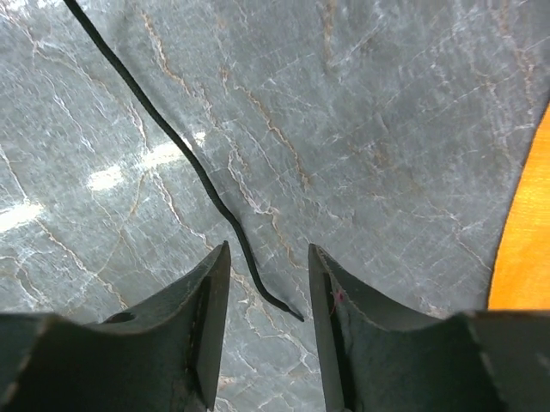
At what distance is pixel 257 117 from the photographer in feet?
0.55

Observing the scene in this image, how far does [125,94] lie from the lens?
0.526ft

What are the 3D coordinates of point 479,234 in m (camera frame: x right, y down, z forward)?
(0.127, 0.017, 0.206)

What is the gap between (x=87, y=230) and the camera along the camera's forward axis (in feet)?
0.61

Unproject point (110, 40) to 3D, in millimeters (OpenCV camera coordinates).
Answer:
(-74, -75, 151)

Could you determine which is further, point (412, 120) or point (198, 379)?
point (412, 120)

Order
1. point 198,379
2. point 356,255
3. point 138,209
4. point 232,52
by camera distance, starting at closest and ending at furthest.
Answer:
point 198,379 < point 232,52 < point 138,209 < point 356,255

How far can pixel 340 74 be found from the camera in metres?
0.16

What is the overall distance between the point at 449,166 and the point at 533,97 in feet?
0.17

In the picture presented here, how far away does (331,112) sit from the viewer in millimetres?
170

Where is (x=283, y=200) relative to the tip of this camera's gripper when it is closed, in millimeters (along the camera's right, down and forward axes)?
(7, -24, 39)

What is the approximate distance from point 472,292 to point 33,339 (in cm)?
25.1

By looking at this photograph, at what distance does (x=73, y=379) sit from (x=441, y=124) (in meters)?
0.19

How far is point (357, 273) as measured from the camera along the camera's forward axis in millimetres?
211

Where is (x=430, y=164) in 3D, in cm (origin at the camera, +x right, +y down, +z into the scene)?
(8.7, -2.3, 18.5)

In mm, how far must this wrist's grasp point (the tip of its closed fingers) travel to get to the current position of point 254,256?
54

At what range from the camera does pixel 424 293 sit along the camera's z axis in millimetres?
221

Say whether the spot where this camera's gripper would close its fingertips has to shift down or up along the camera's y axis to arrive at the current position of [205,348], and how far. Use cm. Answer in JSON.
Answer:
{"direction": "down", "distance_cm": 1.7}

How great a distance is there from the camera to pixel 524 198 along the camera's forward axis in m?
0.19

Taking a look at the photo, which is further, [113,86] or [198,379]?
[113,86]

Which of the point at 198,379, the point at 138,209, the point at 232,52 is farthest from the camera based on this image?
the point at 138,209

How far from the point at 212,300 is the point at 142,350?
5.1 cm

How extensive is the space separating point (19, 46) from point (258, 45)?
0.352 feet

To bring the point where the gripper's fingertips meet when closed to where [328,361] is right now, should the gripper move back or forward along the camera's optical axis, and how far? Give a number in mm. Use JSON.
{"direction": "back", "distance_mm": 55}

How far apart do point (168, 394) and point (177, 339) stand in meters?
0.01

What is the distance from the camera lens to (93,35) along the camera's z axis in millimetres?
149

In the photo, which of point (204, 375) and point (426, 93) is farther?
point (426, 93)
